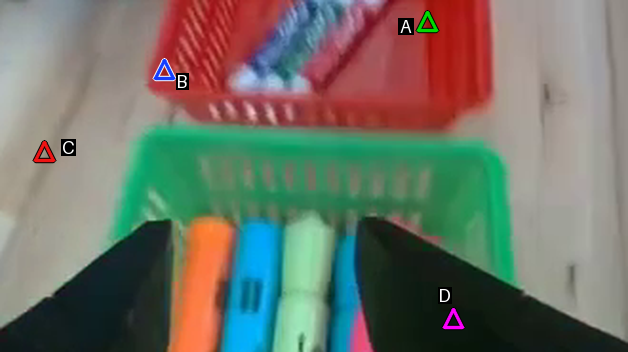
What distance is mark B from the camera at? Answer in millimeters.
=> About 215 mm
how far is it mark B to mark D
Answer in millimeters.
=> About 164 mm
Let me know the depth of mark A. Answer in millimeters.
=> About 281 mm
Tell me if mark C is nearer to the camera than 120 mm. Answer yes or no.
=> No
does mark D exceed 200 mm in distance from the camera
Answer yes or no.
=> No
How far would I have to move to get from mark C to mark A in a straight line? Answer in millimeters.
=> About 180 mm
